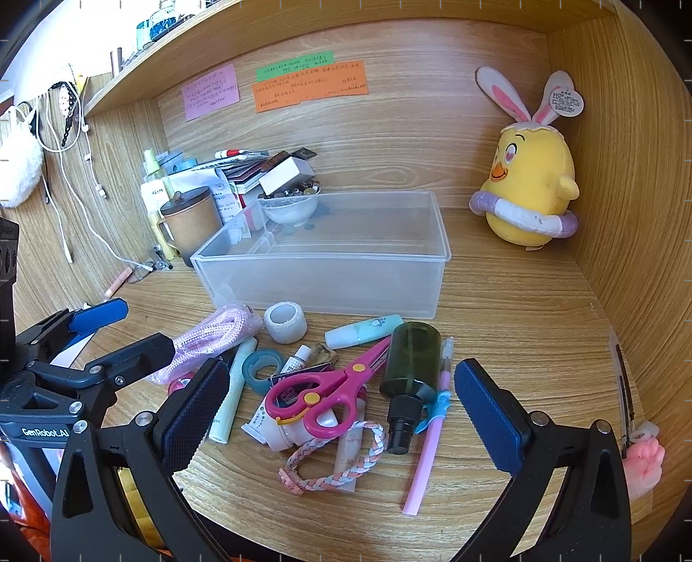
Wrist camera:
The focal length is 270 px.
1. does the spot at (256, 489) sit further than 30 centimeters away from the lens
No.
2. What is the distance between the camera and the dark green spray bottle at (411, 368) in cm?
17.1 centimeters.
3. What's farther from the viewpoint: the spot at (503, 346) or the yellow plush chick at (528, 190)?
The yellow plush chick at (528, 190).
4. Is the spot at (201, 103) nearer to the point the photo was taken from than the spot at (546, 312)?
No.
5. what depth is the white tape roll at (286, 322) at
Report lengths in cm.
23.9 centimeters.
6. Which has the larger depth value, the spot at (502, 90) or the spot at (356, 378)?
The spot at (502, 90).
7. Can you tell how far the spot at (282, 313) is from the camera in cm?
26.1 centimeters.
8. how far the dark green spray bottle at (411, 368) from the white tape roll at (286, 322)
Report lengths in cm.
12.1 centimeters.
